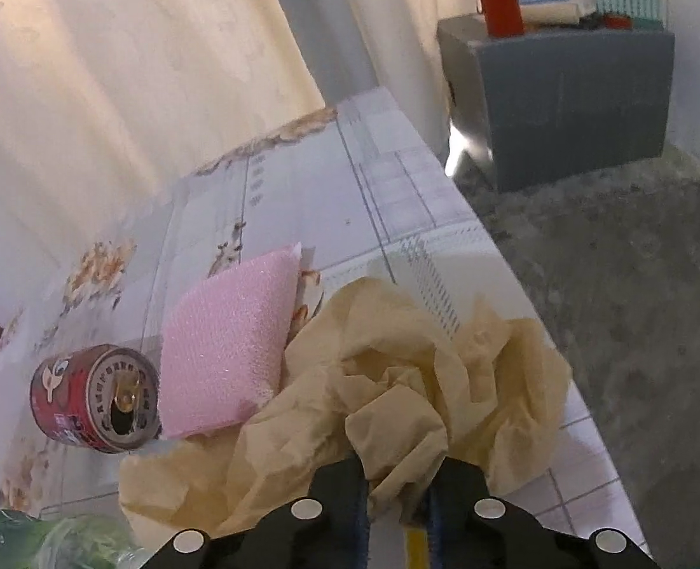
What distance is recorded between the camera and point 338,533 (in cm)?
7.0

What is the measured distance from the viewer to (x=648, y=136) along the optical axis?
2.571ft

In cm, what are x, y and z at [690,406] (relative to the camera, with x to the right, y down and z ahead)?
(61.8, 20.3, 48.2)

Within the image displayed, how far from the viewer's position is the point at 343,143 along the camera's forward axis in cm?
43.4

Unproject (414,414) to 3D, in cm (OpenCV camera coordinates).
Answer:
(1.6, 3.3, 9.5)

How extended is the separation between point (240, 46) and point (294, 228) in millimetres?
513

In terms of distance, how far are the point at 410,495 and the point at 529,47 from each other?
0.895 metres

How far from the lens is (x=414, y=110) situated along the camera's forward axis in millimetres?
945

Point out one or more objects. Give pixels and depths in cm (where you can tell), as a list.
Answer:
- crumpled tan paper [392, 379]
- pink sponge [226, 354]
- grey cabinet [570, 106]: 76.4 cm

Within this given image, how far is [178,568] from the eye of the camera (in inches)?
2.20

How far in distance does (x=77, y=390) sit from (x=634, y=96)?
1.151m

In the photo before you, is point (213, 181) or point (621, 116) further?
point (621, 116)

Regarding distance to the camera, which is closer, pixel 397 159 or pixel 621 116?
pixel 397 159

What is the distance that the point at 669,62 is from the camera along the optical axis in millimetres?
607

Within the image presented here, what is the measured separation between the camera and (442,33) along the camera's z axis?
795mm

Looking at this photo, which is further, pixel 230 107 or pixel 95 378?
pixel 230 107

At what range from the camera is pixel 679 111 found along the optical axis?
770 millimetres

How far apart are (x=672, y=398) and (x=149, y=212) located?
94.6 centimetres
